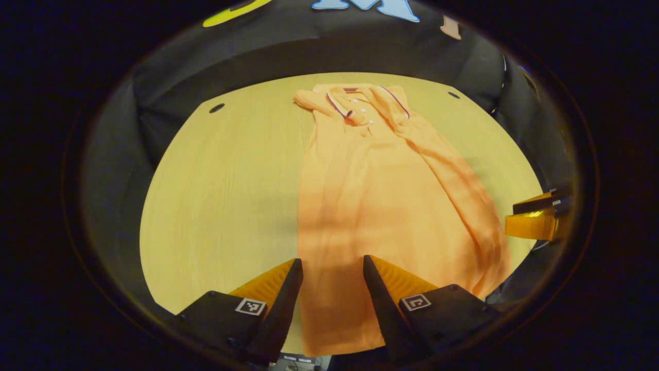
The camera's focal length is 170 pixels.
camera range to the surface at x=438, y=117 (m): 0.305
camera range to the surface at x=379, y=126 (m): 0.270
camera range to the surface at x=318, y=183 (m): 0.205
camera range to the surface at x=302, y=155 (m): 0.238
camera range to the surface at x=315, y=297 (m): 0.130
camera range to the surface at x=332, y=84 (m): 0.390
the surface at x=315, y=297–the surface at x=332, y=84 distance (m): 0.537
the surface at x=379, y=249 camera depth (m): 0.158
